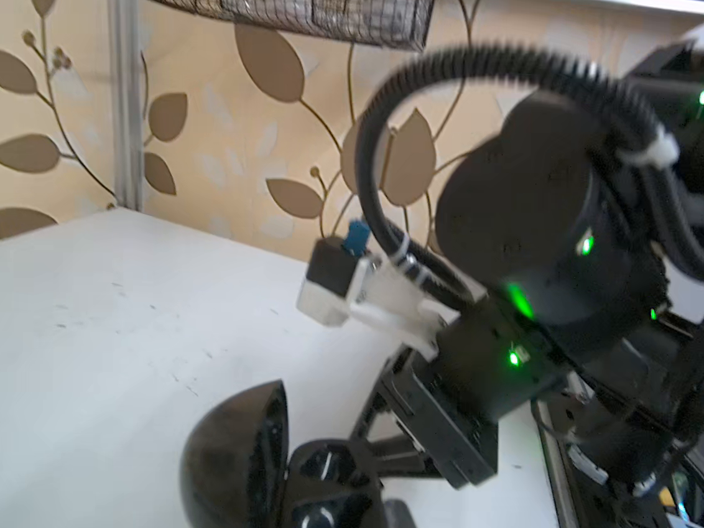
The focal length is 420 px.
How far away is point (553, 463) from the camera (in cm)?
37.7

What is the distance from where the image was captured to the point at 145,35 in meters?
0.71

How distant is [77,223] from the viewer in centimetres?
64.5

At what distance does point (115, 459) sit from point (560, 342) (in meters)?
0.30

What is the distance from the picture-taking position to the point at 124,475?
280 mm

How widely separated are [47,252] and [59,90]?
0.804 feet

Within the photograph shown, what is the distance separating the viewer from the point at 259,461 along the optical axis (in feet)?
0.24

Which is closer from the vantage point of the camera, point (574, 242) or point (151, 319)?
point (574, 242)

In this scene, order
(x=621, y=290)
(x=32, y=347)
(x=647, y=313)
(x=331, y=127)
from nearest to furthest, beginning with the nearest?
(x=621, y=290)
(x=647, y=313)
(x=32, y=347)
(x=331, y=127)

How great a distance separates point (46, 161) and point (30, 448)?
1.621ft

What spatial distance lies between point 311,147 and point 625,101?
0.60 meters

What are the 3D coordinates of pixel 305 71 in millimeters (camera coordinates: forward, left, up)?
(663, 74, 279)

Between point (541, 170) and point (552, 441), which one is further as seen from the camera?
point (552, 441)

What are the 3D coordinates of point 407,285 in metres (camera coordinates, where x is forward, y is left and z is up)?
(0.255, -0.033, -0.013)

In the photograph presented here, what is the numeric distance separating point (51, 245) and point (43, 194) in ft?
0.39

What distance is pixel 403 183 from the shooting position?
2.217 ft

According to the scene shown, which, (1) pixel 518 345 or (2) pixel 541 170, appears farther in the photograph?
(1) pixel 518 345

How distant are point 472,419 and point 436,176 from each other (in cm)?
48.7

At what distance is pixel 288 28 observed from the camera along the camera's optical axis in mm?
561

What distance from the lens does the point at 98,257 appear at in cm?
55.8

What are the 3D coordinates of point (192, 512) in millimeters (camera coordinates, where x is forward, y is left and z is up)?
(69, 28, -40)

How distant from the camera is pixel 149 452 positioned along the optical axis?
301 millimetres

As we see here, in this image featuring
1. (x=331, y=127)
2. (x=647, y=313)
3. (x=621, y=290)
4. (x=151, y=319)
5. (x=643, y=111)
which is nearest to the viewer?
(x=643, y=111)
